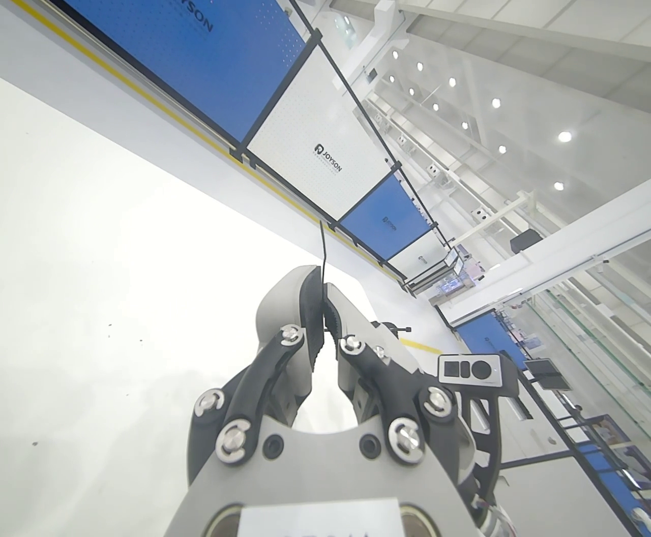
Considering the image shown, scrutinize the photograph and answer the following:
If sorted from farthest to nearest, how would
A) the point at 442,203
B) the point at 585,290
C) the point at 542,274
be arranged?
the point at 442,203 > the point at 585,290 > the point at 542,274

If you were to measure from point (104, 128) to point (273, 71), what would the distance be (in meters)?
1.198

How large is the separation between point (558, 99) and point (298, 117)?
12.332 feet

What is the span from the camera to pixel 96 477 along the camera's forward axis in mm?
156

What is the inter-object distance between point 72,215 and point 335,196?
2.443m

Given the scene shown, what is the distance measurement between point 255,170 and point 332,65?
1009 millimetres

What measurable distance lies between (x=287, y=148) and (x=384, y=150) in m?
0.919

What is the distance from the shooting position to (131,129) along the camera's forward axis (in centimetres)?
130.4

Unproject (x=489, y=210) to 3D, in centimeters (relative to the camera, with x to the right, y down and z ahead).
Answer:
(338.0, -150.4, 461.5)

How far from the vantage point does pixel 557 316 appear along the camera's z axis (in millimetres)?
4273

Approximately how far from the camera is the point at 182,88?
1699mm

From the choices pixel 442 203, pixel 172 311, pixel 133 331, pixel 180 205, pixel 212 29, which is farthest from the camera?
pixel 442 203

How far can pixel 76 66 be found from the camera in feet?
3.977

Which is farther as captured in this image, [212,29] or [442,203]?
[442,203]

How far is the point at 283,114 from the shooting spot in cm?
185.6

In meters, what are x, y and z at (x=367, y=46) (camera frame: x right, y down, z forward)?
(0.913, -4.845, 4.585)

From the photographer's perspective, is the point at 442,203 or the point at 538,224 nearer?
the point at 538,224

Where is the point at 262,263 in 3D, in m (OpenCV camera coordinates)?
(-0.117, -0.040, 0.443)

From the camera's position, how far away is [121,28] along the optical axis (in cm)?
140.4

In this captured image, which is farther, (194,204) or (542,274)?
(542,274)

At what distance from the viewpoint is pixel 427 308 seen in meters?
3.807

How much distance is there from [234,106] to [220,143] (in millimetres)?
305

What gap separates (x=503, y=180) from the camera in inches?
182.95
